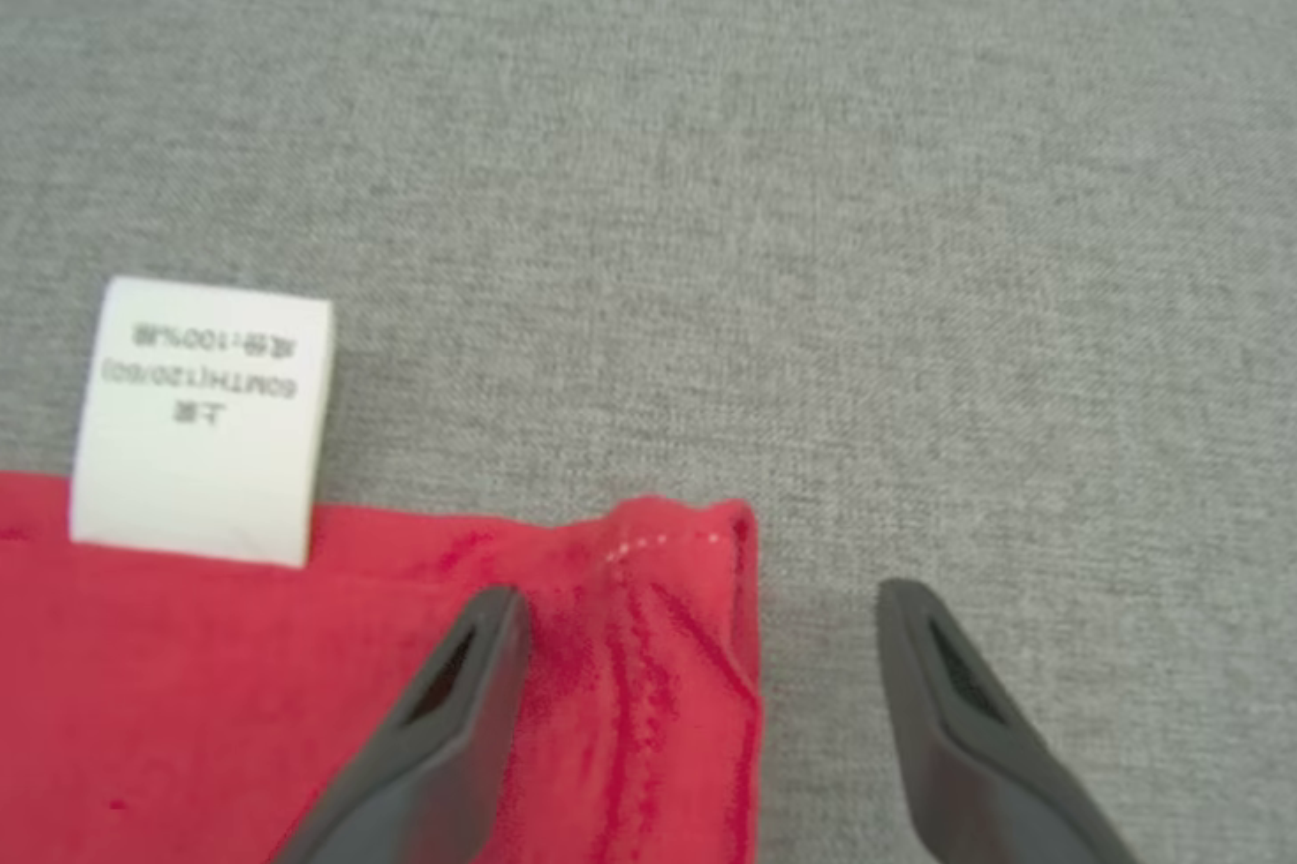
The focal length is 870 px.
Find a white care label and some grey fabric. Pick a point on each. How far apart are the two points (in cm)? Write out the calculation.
White care label: at (207, 387), depth ≈ 10.2 cm
Grey fabric: at (1110, 246), depth ≈ 14.1 cm
Offset in the image plane ≈ 13.0 cm
Depth offset = 14.1 - 10.2 = 3.9 cm
Total distance = √(offset in the image plane² + depth offset²) = √(13.0² + 3.9²) = 13.6 cm
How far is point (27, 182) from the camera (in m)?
0.126
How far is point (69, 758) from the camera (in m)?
0.097
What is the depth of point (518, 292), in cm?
12.7
